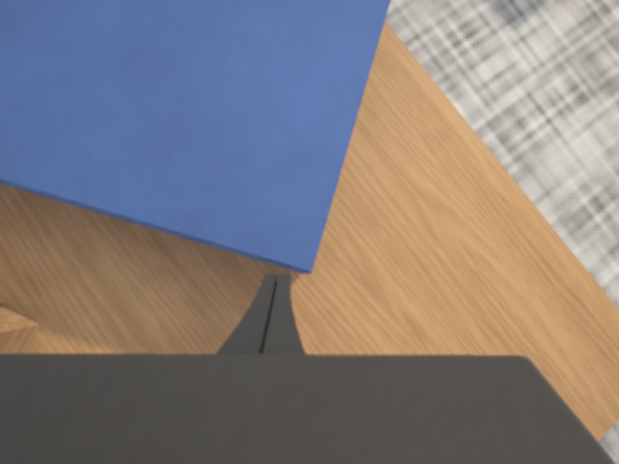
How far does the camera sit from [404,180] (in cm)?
16.7

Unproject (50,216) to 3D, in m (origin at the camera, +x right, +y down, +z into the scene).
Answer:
(-0.107, -0.006, 0.149)

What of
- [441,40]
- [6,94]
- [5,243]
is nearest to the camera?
[6,94]

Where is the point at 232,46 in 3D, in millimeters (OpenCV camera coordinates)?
(-27, -64, 125)

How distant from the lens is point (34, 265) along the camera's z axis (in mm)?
146

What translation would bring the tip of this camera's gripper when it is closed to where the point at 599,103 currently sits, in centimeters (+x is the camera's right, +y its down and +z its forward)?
(15.8, -8.4, 6.2)

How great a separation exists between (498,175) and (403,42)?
7.9cm

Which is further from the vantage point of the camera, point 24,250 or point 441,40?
point 441,40

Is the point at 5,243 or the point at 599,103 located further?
the point at 599,103

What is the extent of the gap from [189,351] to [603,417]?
0.189 m

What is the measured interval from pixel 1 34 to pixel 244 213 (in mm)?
98

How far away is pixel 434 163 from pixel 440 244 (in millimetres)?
38

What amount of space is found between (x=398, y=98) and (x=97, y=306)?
161mm

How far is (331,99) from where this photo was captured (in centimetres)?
12.7

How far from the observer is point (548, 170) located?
0.176 meters

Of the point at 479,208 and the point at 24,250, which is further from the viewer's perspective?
the point at 479,208

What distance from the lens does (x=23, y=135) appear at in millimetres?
114

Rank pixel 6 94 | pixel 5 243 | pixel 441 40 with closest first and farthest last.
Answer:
pixel 6 94, pixel 5 243, pixel 441 40

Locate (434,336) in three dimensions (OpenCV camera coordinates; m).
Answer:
(0.056, 0.047, 0.160)

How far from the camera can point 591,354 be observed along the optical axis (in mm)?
167

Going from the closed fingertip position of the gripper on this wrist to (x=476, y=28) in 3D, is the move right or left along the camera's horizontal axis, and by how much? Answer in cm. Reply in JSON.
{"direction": "right", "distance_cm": 9.5}

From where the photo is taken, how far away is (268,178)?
12.1cm

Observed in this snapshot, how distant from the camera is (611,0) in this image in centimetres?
19.1

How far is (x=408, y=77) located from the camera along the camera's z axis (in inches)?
6.82

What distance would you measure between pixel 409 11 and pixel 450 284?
0.134m

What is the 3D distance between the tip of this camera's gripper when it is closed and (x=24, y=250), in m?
0.109
